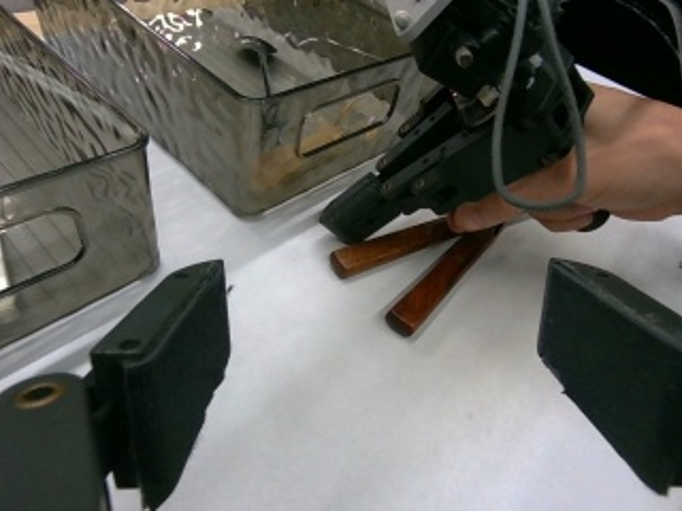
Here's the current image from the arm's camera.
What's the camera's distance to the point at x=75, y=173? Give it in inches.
6.4 inches

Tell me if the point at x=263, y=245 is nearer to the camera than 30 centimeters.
yes

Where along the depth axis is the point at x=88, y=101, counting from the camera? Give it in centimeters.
20.5 centimeters

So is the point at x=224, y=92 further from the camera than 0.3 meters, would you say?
no

